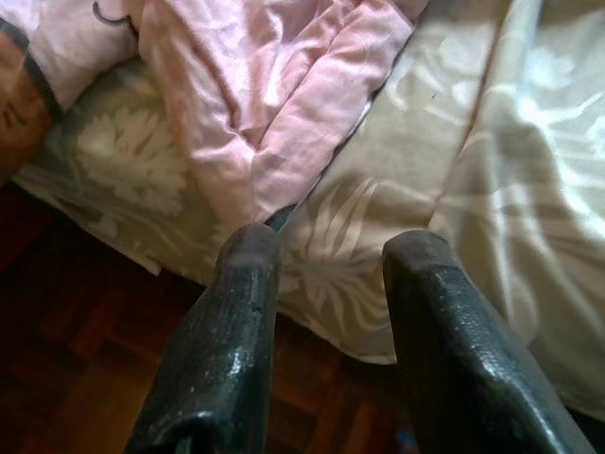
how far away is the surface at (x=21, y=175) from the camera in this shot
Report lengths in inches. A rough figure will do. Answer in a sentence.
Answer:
The estimated depth of the surface at (x=21, y=175) from the camera is 14 inches.
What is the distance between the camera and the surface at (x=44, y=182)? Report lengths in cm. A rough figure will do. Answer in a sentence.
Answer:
The surface at (x=44, y=182) appears at a camera distance of 34 centimeters.
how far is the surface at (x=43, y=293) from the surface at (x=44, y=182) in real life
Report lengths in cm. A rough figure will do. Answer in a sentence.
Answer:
The straight-line distance between the surface at (x=44, y=182) and the surface at (x=43, y=293) is 56 centimeters.
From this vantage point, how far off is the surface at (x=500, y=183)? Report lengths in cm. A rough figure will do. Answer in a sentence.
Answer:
The surface at (x=500, y=183) lies at roughly 24 centimeters from the camera.
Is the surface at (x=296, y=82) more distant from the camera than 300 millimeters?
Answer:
nope
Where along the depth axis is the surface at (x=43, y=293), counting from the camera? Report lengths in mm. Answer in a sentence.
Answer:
From the viewpoint of this photo, the surface at (x=43, y=293) is 775 millimeters away.
